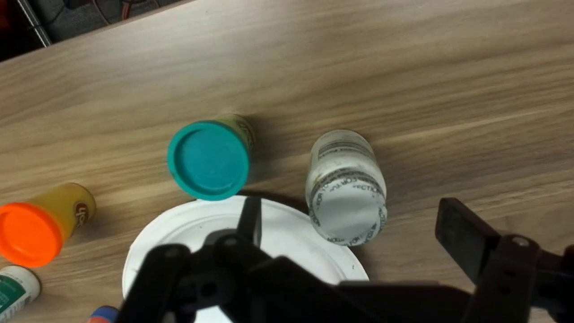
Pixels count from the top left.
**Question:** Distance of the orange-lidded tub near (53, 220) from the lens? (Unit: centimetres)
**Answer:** Roughly 23.4cm from the viewpoint.

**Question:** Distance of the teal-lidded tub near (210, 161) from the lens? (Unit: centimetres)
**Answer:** Roughly 20.1cm from the viewpoint.

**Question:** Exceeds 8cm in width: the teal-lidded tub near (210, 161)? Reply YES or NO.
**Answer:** NO

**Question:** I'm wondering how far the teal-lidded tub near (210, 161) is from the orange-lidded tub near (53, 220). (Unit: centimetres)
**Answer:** ~13.0cm

